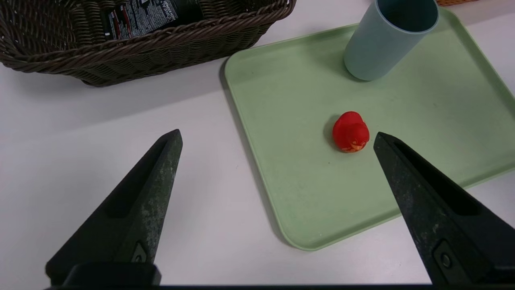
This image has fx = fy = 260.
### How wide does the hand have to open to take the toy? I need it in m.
0.042 m

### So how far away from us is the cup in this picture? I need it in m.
0.280 m

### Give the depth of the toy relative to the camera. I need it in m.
0.299 m

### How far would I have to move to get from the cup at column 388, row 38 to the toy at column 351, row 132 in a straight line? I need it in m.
0.108 m

